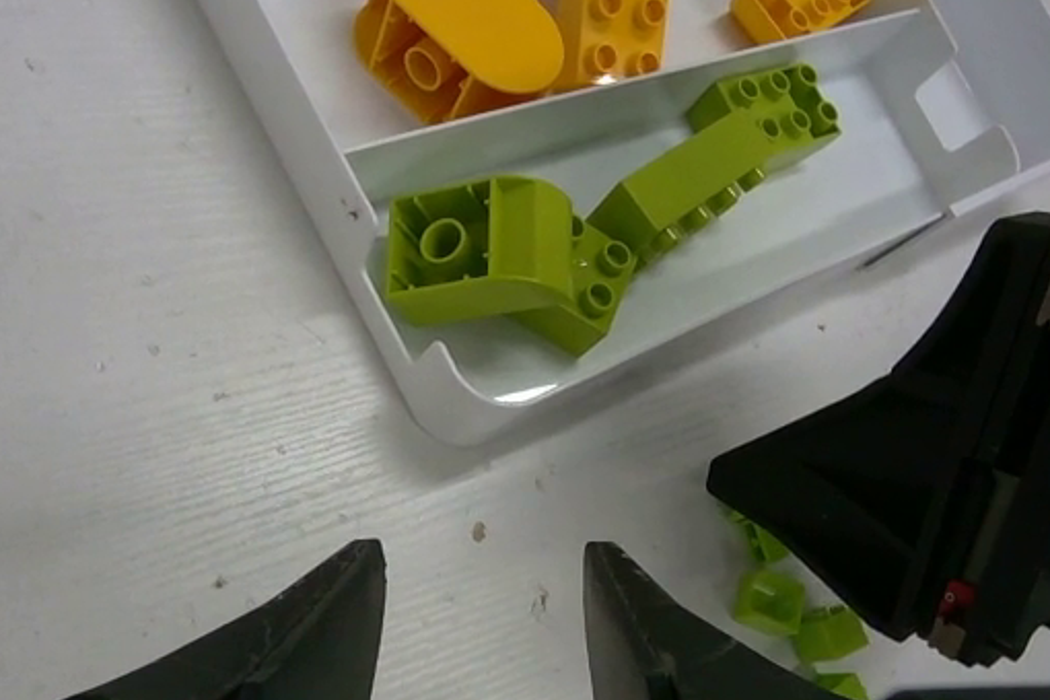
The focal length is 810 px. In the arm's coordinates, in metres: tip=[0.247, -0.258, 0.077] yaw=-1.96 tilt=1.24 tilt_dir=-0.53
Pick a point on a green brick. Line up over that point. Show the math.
Green brick: at (834, 633)
Going straight down, the gripper lands at: (401, 613)
Offset right in the picture ~ 0.134 m
Offset up in the picture ~ -0.001 m
Picture right, in the arm's axes = (cos(yaw), sin(yaw)) = (cos(-1.96), sin(-1.96)) = (-0.379, -0.925)
Picture up, in the arm's axes = (-sin(yaw), cos(yaw)) = (0.925, -0.379)
Move = offset right * picture right + offset up * picture up = 0.134 * (-0.379, -0.925) + (-0.001) * (0.925, -0.379) = (-0.052, -0.124) m
New position = tip + move = (0.247, -0.258) + (-0.052, -0.124) = (0.195, -0.382) m
Length of the move = sqrt((-0.052)**2 + (-0.124)**2) = 0.134 m
Lined up before moving (within 0.02 m)? 0.134 >= 0.02, so no
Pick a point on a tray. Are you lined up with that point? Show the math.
Tray: at (958, 87)
Going straight down, the gripper lands at: (401, 613)
Offset right in the picture ~ 0.255 m
Offset up in the picture ~ 0.259 m
Picture right, in the arm's axes = (cos(yaw), sin(yaw)) = (cos(-1.96), sin(-1.96)) = (-0.379, -0.925)
Picture up, in the arm's axes = (-sin(yaw), cos(yaw)) = (0.925, -0.379)
Move = offset right * picture right + offset up * picture up = 0.255 * (-0.379, -0.925) + 0.259 * (0.925, -0.379) = (0.143, -0.334) m
New position = tip + move = (0.247, -0.258) + (0.143, -0.334) = (0.390, -0.592) m
Length of the move = sqrt(0.143**2 + (-0.334)**2) = 0.363 m
Lined up (within 0.02 m)? 0.363 >= 0.02, so no
